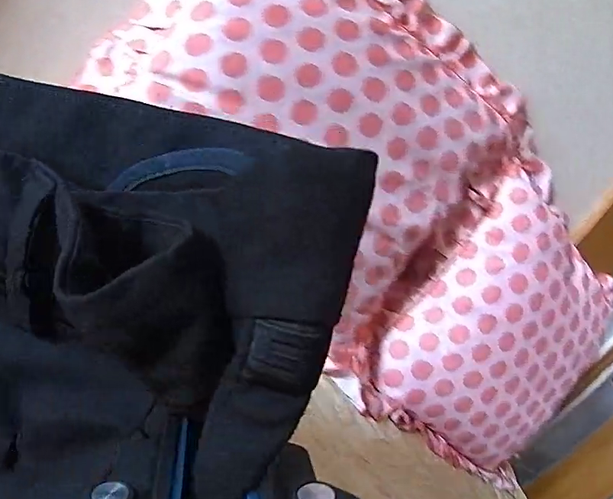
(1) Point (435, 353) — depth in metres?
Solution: 0.619
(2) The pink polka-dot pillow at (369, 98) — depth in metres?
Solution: 0.498
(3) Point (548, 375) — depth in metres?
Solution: 0.656
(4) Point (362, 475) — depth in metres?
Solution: 0.456
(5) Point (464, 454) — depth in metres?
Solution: 0.675
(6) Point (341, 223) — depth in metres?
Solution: 0.084
